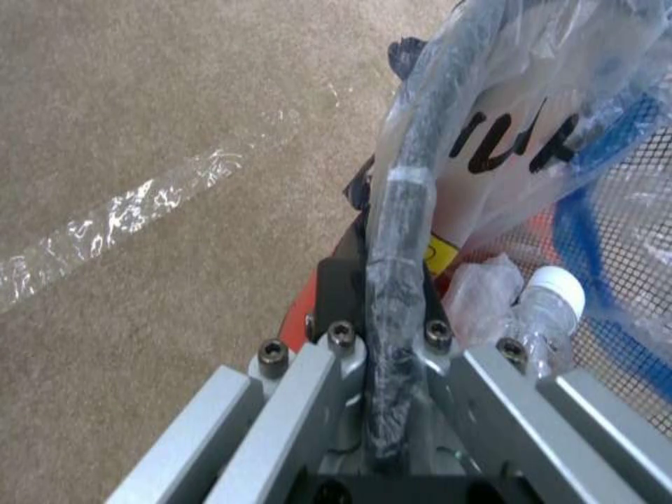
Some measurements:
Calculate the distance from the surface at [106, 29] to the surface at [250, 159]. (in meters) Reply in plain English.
That's roughly 0.262 metres.
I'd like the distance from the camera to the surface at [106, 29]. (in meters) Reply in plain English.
Roughly 0.512 metres from the viewpoint.
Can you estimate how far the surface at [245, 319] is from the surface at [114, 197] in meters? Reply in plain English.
Somewhere around 0.201 metres.
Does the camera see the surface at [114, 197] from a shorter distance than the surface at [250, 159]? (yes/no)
Yes
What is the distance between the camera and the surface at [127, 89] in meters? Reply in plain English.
I'd say 0.486 metres.
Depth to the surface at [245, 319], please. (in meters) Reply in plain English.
Its depth is about 0.433 metres.
